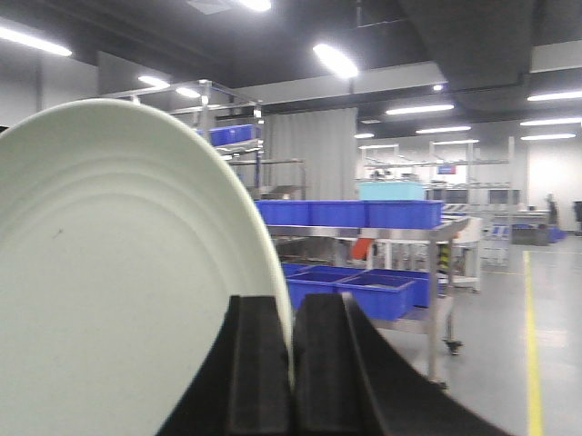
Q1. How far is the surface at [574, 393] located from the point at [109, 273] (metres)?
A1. 2.918 m.

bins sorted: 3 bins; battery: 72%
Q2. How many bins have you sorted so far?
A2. 3 bins

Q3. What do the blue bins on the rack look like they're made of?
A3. They look like they're made of plastic.

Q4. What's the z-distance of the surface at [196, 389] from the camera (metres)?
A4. 0.084 m.

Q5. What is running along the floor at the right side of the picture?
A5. It is a yellow line marked on the floor.

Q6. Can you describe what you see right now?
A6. I see a large, pale, rounded object close up on the left and dark gripper parts at the bottom, with blue bins on a metal rack and bright ceiling lights in a big industrial room behind.

